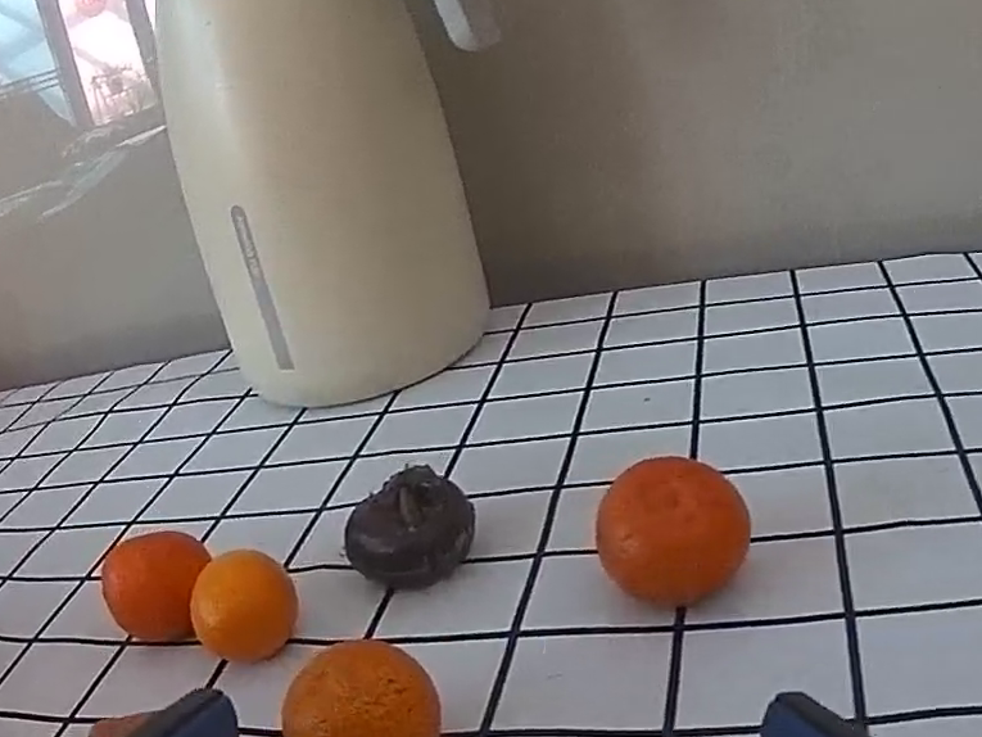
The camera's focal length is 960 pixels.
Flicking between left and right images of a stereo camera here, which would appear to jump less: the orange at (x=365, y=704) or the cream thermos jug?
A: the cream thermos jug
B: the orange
A
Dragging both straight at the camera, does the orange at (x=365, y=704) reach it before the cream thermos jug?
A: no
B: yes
B
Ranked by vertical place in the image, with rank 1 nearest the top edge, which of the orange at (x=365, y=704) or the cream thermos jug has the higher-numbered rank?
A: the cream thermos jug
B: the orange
B
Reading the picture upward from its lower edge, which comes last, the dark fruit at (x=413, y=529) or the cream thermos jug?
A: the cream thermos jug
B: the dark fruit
A
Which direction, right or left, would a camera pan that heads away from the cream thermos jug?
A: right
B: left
A
